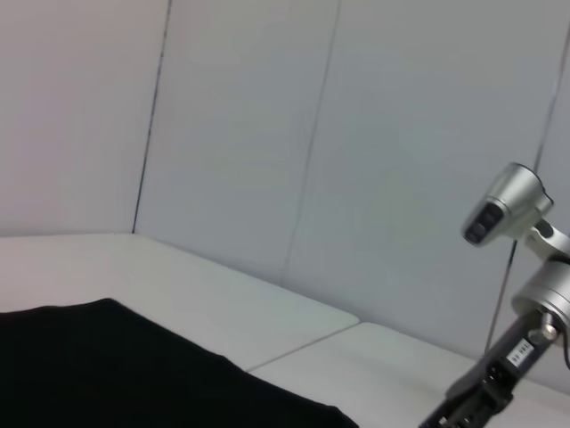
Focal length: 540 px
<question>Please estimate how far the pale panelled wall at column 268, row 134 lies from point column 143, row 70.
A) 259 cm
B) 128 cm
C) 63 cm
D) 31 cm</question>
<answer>D</answer>
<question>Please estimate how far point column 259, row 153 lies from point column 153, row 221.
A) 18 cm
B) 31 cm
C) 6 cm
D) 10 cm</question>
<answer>B</answer>
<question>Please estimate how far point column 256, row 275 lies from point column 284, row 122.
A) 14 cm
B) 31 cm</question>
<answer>B</answer>
